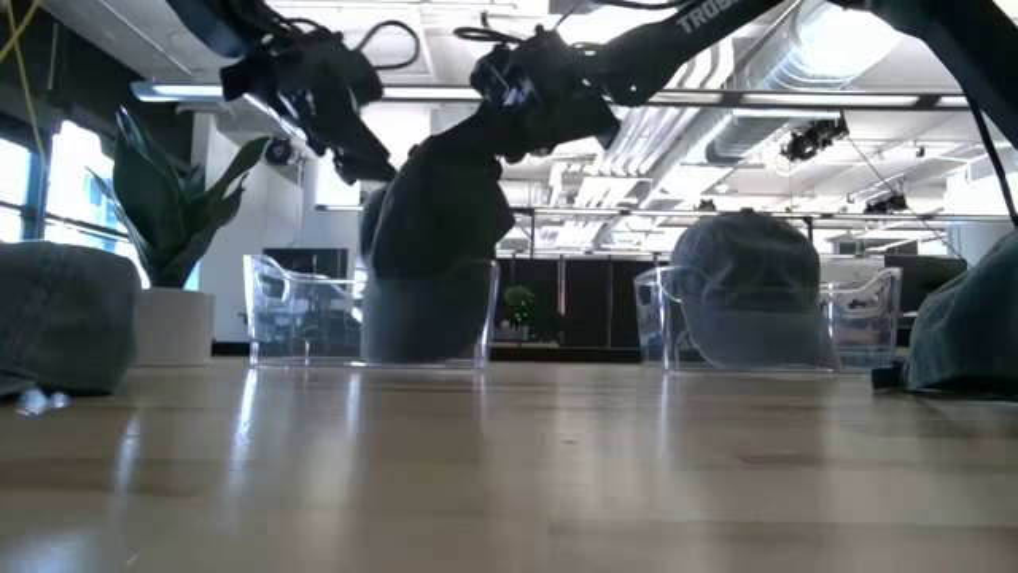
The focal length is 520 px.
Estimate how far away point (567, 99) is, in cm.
55.5
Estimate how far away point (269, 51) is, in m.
0.60
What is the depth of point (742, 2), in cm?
50.2
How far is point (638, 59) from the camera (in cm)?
53.3
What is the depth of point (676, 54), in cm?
53.5
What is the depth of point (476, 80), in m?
0.57
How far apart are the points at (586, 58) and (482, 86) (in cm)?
11.4
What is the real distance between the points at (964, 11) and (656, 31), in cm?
24.9
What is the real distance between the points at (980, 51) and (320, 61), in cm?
55.4
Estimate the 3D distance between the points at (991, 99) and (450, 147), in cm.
45.7
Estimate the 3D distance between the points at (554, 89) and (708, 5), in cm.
19.5
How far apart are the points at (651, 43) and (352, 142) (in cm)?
31.9
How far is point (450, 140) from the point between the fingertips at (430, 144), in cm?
2.1
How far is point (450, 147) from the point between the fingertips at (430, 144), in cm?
2.1
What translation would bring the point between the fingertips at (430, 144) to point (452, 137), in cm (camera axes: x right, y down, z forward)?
2.2, -0.6, -0.1
